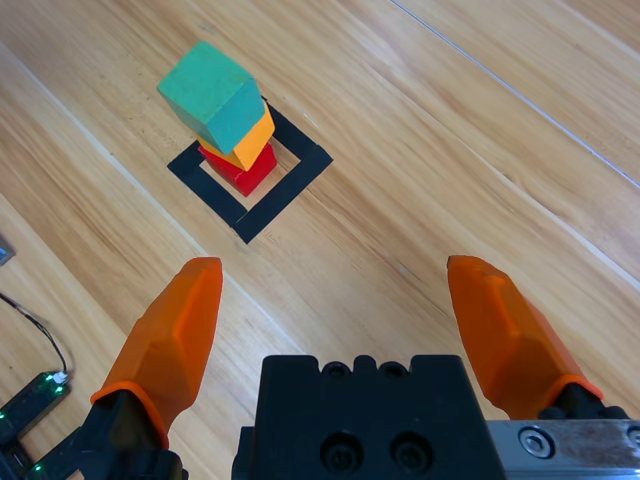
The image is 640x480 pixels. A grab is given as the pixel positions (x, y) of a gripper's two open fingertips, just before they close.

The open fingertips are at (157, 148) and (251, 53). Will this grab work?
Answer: Yes

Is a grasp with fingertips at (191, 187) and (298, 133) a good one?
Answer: No

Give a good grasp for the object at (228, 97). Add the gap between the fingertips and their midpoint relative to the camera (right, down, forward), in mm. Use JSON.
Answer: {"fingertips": [[166, 133], [268, 82]], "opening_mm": 73, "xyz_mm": [-65, -90, 249]}

